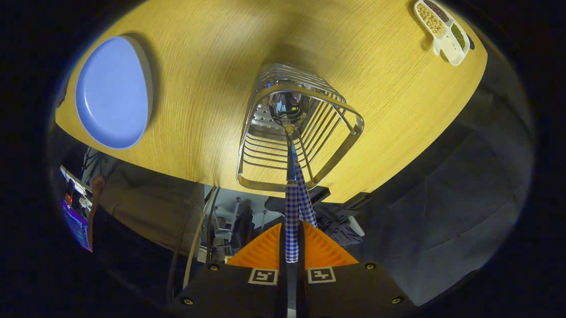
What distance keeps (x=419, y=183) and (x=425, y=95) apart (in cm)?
60.5

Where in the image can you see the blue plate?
(112, 94)

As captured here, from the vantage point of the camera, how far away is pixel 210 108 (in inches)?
7.30

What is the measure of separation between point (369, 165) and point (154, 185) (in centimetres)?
56.5

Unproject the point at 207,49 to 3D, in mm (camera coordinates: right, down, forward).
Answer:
(-83, -132, 125)

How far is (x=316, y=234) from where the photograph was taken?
11.0 centimetres

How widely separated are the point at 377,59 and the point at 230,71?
6.87 inches

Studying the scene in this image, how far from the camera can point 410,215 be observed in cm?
55.6

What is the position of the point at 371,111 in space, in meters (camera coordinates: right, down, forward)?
(0.128, -0.080, 0.209)

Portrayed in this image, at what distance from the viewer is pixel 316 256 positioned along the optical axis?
0.082m

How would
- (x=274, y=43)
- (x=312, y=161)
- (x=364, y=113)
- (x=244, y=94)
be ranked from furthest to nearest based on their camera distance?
(x=312, y=161) → (x=364, y=113) → (x=244, y=94) → (x=274, y=43)

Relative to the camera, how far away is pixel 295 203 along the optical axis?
0.427ft

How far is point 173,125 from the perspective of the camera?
19.6 cm

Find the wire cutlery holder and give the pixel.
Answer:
(264, 168)

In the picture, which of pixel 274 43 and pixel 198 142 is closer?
pixel 274 43

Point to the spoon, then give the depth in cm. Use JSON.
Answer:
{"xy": [289, 108], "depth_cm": 18.5}

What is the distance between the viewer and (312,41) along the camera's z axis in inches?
5.12

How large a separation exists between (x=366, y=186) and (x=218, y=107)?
1.321ft

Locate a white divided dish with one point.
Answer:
(444, 29)

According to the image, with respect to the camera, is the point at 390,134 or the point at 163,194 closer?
the point at 390,134

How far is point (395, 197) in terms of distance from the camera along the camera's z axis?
2.182 ft
